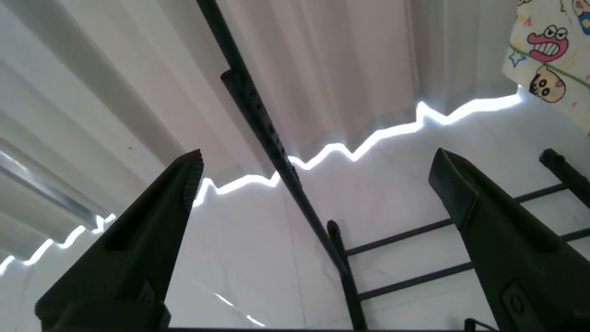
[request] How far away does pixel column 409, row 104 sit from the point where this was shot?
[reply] about 1.040 m
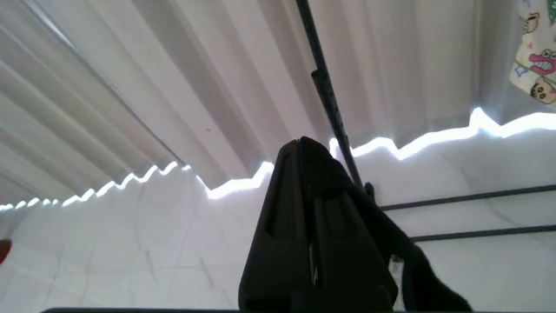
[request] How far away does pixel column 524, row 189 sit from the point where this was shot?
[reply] about 0.951 m
